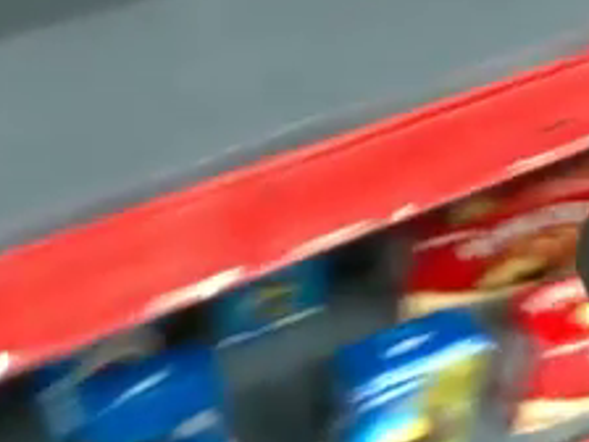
distance from camera to pixel (x=508, y=438): 28.1 inches.
pixel (x=545, y=243) camera distance: 30.0 inches.
pixel (x=490, y=48) distance from viewpoint: 14.7 inches.
additional distance pixel (x=35, y=19) beyond pixel (x=364, y=169): 2.0 inches.
pixel (x=545, y=243) → pixel (x=119, y=164) length: 20.6 inches.
